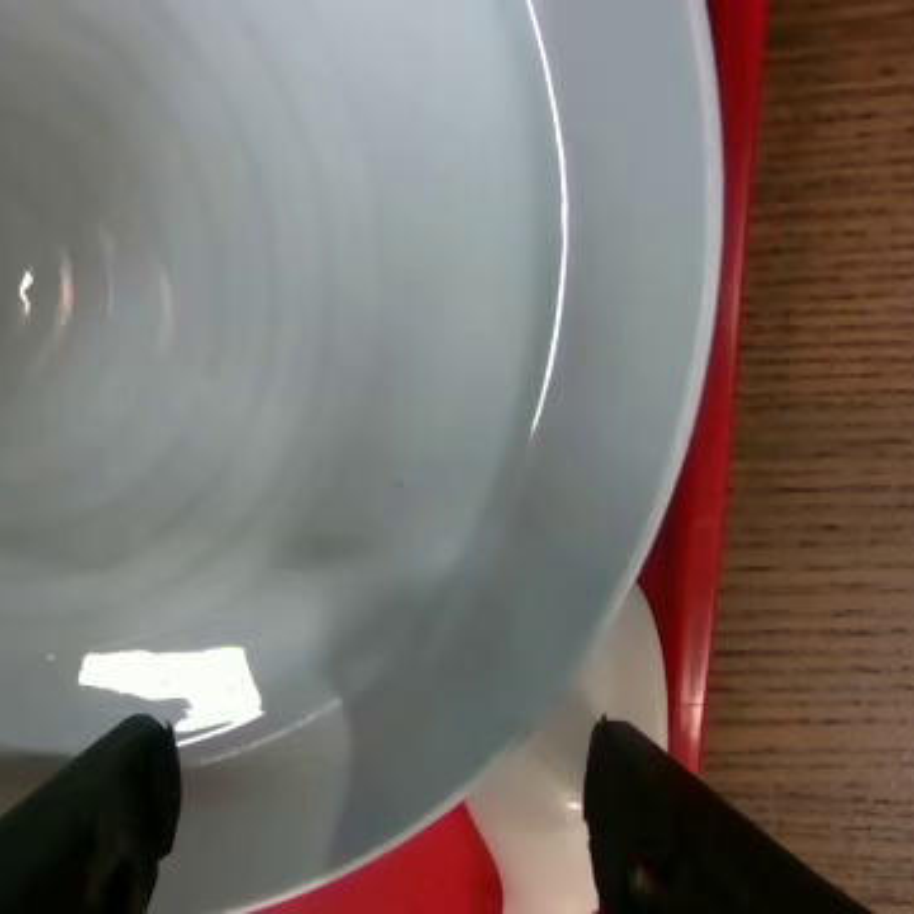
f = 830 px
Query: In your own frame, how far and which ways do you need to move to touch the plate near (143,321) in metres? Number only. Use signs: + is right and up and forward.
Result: (-0.031, 0.042, 0.036)
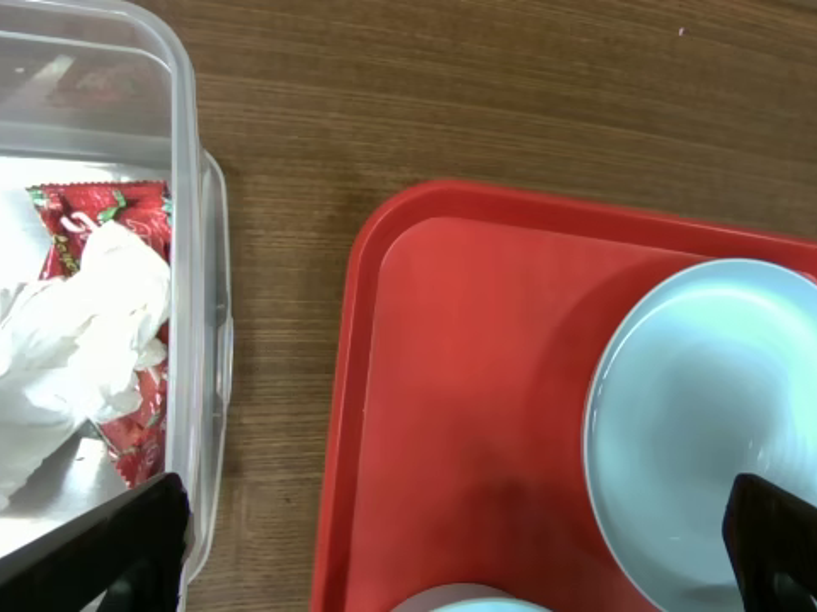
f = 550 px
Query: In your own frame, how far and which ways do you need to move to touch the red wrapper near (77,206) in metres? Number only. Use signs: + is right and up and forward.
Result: (-0.150, 0.014, 0.139)
